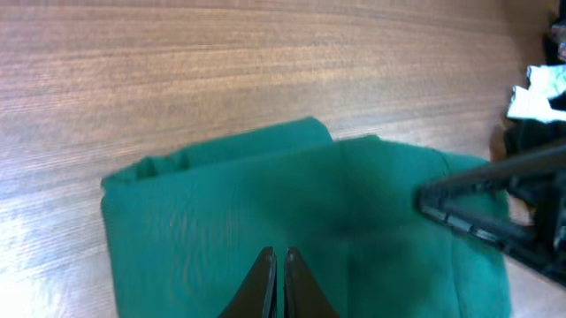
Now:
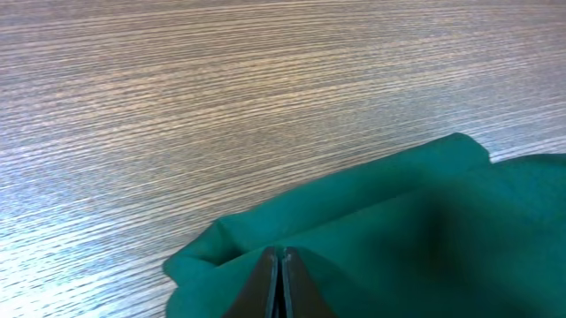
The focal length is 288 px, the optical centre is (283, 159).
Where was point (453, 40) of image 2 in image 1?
[327, 50]
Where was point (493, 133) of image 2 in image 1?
[341, 119]
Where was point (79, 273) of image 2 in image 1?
[37, 190]
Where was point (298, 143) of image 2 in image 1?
[200, 115]
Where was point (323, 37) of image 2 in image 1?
[228, 40]
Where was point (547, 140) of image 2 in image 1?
[378, 126]
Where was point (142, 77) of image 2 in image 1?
[85, 58]
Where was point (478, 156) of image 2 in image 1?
[322, 134]
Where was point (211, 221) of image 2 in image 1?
[134, 162]
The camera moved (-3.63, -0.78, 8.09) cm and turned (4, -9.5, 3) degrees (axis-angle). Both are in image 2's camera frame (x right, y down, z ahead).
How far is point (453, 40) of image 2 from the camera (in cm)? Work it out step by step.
In image 1: (327, 50)
Lens distortion: small
Corrected for the turn = (327, 50) rotated by (-4, 9.5, -3) degrees = (370, 65)
Parallax in x = 370 - 453 = -83 px
Pixels from centre = 370 - 283 = 87 px
Depth = (focal length * move right - pixels from centre * move ahead) / parallax = (288 * (-3.63) - 87 * 8.09) / (-83) = (-1045.44 - 703.83) / (-83) = -1749.27 / (-83) = 21.1 cm
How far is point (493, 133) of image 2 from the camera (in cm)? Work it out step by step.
In image 1: (341, 119)
Lens distortion: small
Corrected for the turn = (341, 119) rotated by (-4, 9.5, -3) degrees = (390, 134)
Parallax in x = 390 - 493 = -103 px
Pixels from centre = 390 - 283 = 107 px
Depth = (focal length * move right - pixels from centre * move ahead) / parallax = (288 * (-3.63) - 107 * 8.09) / (-103) = (-1045.44 - 865.63) / (-103) = -1911.07 / (-103) = 18.6 cm
